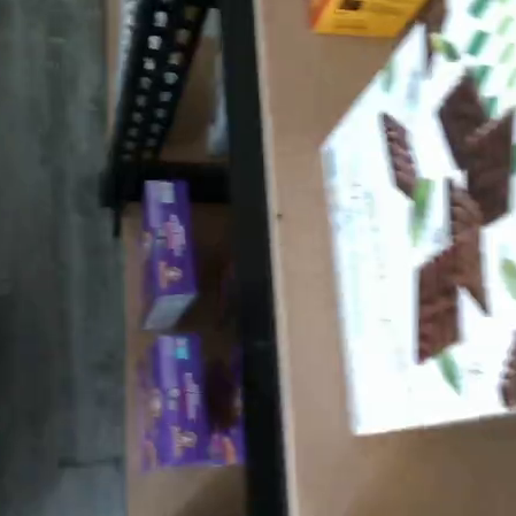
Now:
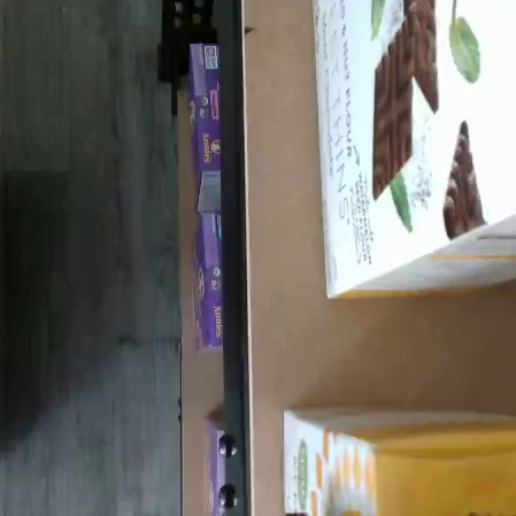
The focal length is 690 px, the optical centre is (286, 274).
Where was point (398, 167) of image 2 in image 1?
[443, 345]
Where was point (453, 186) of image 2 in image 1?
[509, 372]
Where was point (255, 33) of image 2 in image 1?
[284, 220]
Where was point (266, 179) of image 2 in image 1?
[300, 337]
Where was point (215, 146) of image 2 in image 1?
[172, 273]
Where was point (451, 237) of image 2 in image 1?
[507, 407]
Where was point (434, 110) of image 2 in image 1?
[487, 315]
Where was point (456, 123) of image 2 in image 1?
[508, 327]
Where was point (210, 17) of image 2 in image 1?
[160, 152]
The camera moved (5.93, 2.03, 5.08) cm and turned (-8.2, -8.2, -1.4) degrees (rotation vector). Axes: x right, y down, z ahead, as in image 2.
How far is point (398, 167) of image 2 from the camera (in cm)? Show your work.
In image 1: (443, 345)
Lens distortion: small
Without the rotation = (443, 345) rotated by (8.2, 8.2, 1.4) degrees = (550, 252)
Shift in x = 550 − 398 = 152 px
Pixels from centre = 550 − 286 = 264 px
Depth = (focal length × move right − pixels from centre × move ahead) ÷ shift = (690 × 5.93 − 264 × 5.08) ÷ 152 = (4091.7 − 1341.12) ÷ 152 = 2750.58 ÷ 152 = 18.1 cm
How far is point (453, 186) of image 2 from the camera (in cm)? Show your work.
In image 1: (509, 372)
Lens distortion: small
Without the rotation = (509, 372) rotated by (8.2, 8.2, 1.4) degrees = (620, 282)
Shift in x = 620 − 453 = 167 px
Pixels from centre = 620 − 286 = 334 px
Depth = (focal length × move right − pixels from centre × move ahead) ÷ shift = (690 × 5.93 − 334 × 5.08) ÷ 167 = (4091.7 − 1696.72) ÷ 167 = 2394.98 ÷ 167 = 14.3 cm
